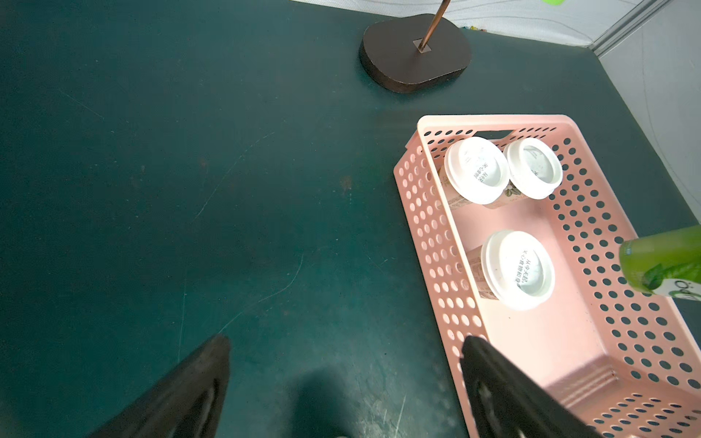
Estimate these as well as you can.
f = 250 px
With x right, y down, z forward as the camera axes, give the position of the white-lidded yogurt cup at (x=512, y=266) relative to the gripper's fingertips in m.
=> (0.158, -0.001, 0.139)
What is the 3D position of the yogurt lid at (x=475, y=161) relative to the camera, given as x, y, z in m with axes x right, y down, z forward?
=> (0.139, -0.051, 0.263)
